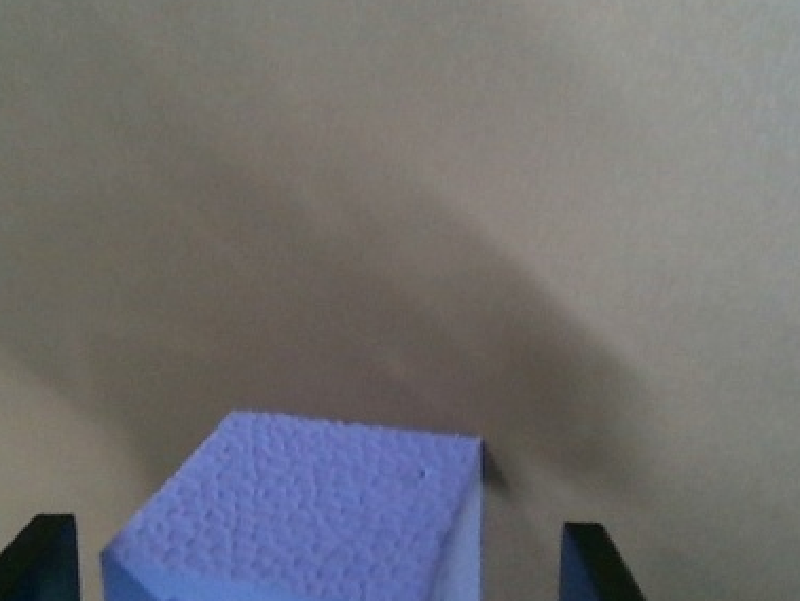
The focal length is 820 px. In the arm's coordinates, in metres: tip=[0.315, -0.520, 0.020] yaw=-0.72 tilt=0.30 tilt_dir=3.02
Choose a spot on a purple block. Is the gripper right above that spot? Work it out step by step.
Purple block: at (293, 583)
Where the gripper would land: (321, 562)
Offset right in the image: about 0.005 m (as if seen from straight overhead; perspective puts the point's pixel left of the landing spot)
Offset up in the image: about 0.017 m (as if seen from straight overhead; perspective puts the point's pixel below the landing spot)
Image right, in the arm's axes = (cos(yaw), sin(yaw)) = (cos(-0.72), sin(-0.72)) = (0.752, -0.659)
Image up, in the arm's axes = (-sin(yaw), cos(yaw)) = (0.659, 0.752)
Move = offset right * image right + offset up * image up = 0.005 * (0.752, -0.659) + 0.017 * (0.659, 0.752) = (0.015, 0.009) m
New position = tip + move = (0.315, -0.520) + (0.015, 0.009) = (0.330, -0.511) m
Length of the move = sqrt(0.015^2 + 0.009^2) = 0.017 m
Lined up (within 0.02 m)? 0.017 < 0.02, so yes
